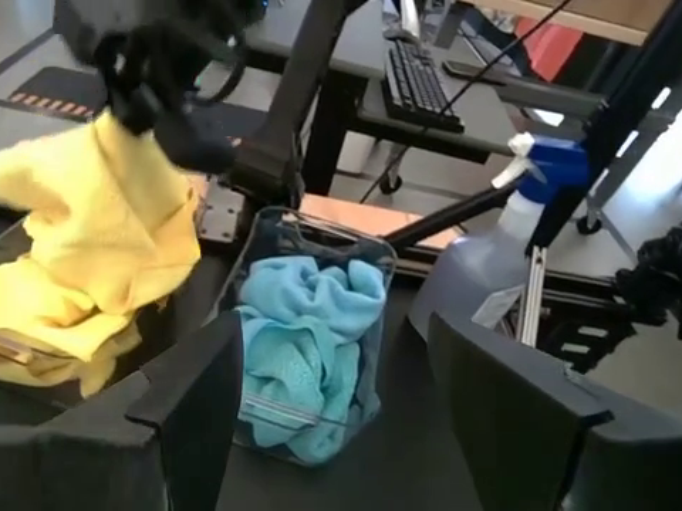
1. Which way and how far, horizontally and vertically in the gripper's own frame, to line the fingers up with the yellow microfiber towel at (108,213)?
Left by 0.161 meters and down by 0.036 meters
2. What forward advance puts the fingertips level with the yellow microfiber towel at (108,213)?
0.264 meters
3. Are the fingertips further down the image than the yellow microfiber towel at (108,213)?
Yes
